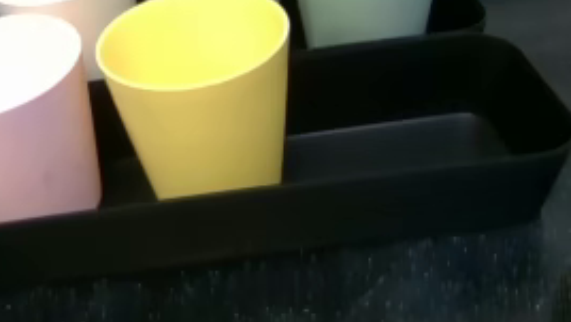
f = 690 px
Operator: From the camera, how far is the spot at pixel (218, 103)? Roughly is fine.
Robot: Depth: 26 centimeters.
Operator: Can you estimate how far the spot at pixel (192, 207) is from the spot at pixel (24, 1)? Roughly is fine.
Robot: I get 18 centimeters.
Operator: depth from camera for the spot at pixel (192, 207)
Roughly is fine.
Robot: Roughly 27 centimeters.
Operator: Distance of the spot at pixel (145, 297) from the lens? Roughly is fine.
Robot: Estimated at 29 centimeters.
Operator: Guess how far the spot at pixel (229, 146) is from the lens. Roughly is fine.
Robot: It's 27 centimeters away.
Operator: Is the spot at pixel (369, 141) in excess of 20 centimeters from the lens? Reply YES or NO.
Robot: YES
